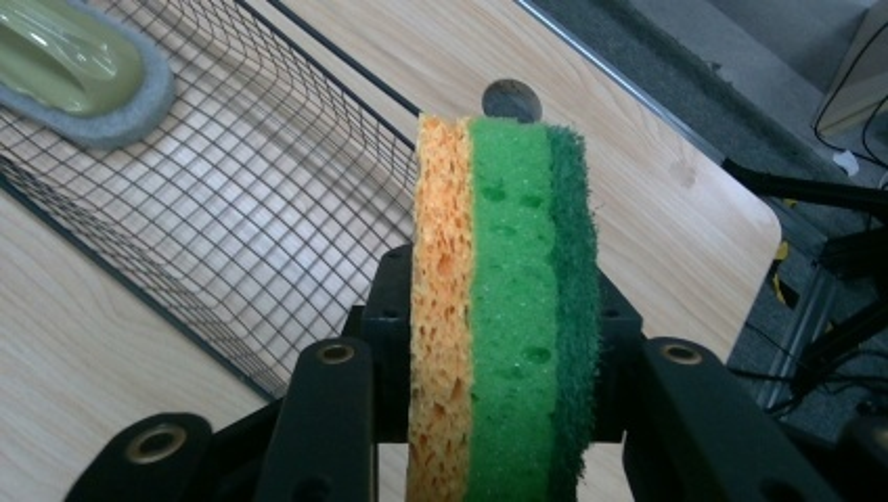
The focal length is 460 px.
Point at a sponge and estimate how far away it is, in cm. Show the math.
Location: (503, 298)
Edge pixels: (413, 307), (595, 311)
Size in pixels = √((595 - 413)² + (311 - 307)²) = 182 px
Actual size ≈ 2.7 cm
Distance = focal length × actual size / size in pixels = 460 × 2.7 / 182 = 6.8 cm
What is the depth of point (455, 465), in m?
0.065
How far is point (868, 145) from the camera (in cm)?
125.6
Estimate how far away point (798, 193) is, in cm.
105.2
